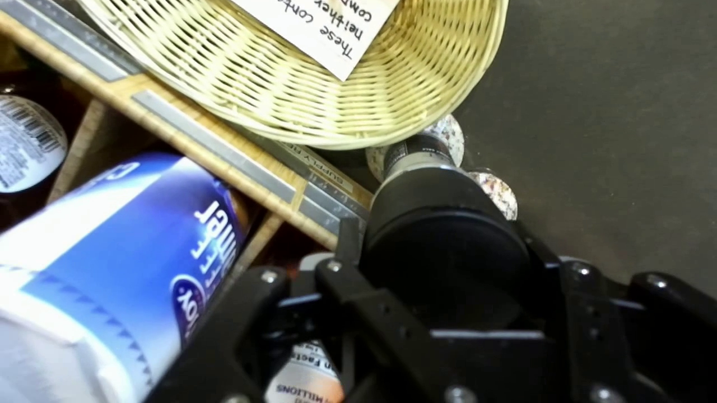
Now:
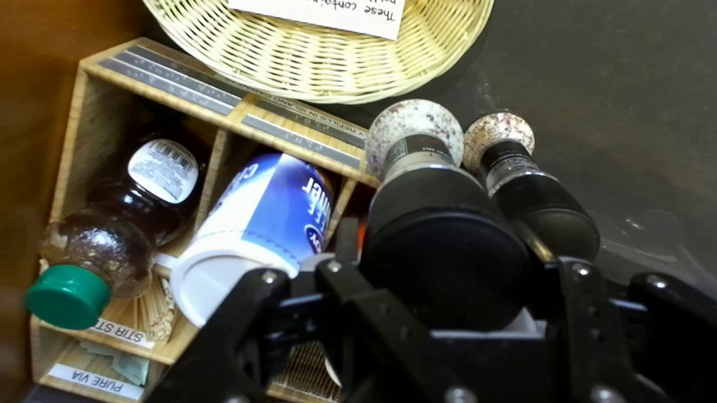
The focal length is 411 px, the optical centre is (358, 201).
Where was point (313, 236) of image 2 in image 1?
[187, 295]
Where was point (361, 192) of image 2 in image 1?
[286, 235]
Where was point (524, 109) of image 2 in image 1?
[513, 176]
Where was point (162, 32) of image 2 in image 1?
out of view
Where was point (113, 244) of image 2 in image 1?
out of view
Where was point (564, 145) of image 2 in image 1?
[549, 229]
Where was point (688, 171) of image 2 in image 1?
hidden
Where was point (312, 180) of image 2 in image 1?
[217, 205]
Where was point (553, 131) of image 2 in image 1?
[540, 210]
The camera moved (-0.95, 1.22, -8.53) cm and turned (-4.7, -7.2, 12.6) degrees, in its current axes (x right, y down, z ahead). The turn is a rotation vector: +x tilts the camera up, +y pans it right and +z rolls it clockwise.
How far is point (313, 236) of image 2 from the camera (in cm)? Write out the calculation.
In image 1: (187, 295)
Lens distortion: small
With the camera's turn undone = (187, 295) rotated by (4.7, 7.2, -12.6) degrees = (266, 285)
Parallax in y = 285 − 236 = 49 px
Pixels from centre = 285 − 201 = 84 px
Depth = (focal length × move down − pixels from centre × move ahead) ÷ parallax = (411 × 1.22 − 84 × (-8.53)) ÷ 49 = (501.42 − (-716.52)) ÷ 49 = 1217.94 ÷ 49 = 24.9 cm
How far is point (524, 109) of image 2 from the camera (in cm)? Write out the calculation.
In image 1: (513, 176)
Lens distortion: small
With the camera's turn undone = (513, 176) rotated by (4.7, 7.2, -12.6) degrees = (563, 98)
Parallax in x = 563 − 524 = 39 px
Pixels from centre = 563 − 358 = 205 px
Depth = (focal length × move right − pixels from centre × move ahead) ÷ parallax = (411 × (-0.95) − 205 × (-8.53)) ÷ 39 = (-390.45 − (-1748.65)) ÷ 39 = 1358.2 ÷ 39 = 34.8 cm
